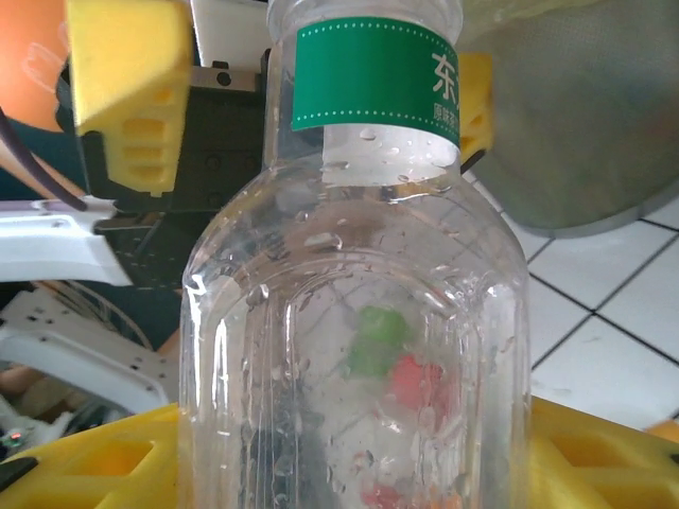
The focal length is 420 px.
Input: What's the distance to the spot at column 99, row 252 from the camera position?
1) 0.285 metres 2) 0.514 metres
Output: 1) 0.285 metres
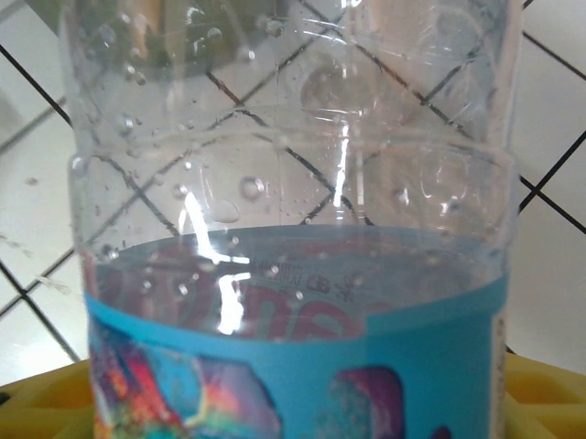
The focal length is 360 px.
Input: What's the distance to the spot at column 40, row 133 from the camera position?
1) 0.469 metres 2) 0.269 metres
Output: 2) 0.269 metres
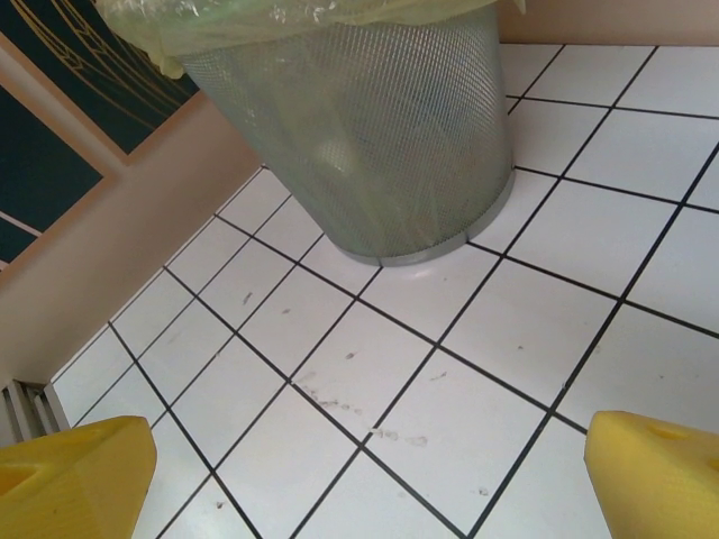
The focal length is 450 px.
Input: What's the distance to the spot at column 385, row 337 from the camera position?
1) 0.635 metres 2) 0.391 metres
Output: 2) 0.391 metres
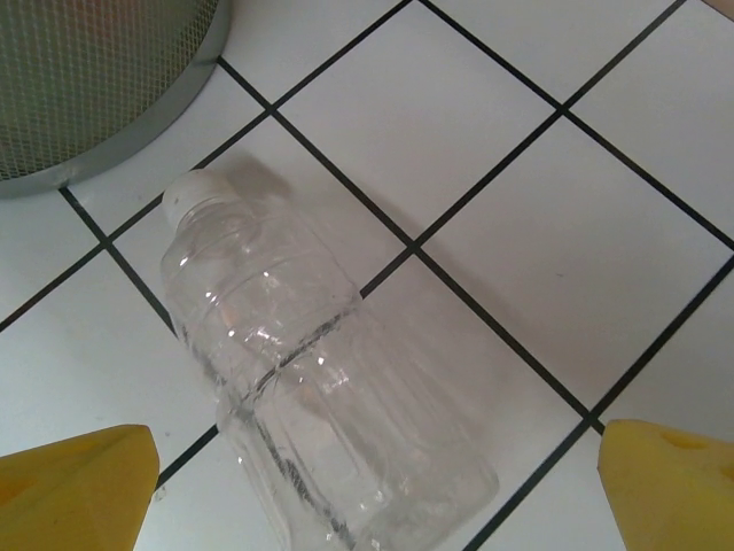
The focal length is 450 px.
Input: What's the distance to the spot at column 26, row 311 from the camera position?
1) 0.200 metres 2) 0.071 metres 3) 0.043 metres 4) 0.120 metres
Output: 1) 0.200 metres
